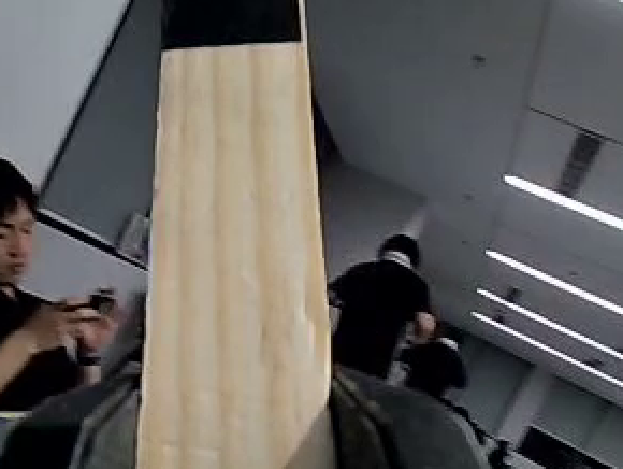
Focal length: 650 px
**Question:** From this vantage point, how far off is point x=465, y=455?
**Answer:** 0.069 metres.

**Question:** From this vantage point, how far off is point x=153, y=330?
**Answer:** 0.096 metres.

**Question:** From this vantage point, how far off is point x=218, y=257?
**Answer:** 0.104 metres.

